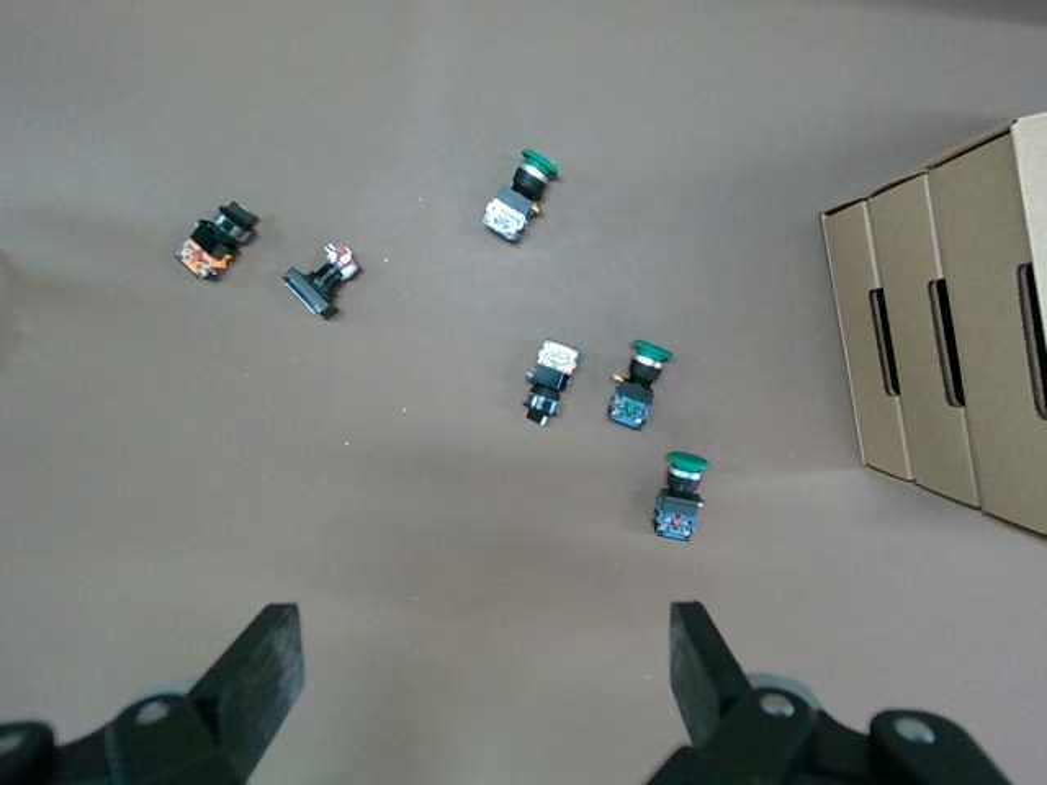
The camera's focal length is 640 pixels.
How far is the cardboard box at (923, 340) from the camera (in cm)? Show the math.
Real size ~ 22.8 cm
Endpoints: (897, 184), (949, 495)
Size in the image = sqrt((949 - 897)**2 + (495 - 184)**2) = 315 px
Depth = focal length * real size / size in the image = 640 * 22.8 / 315 = 46.3 cm
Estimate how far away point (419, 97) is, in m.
0.589
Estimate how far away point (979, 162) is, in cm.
36.4
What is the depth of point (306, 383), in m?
0.619
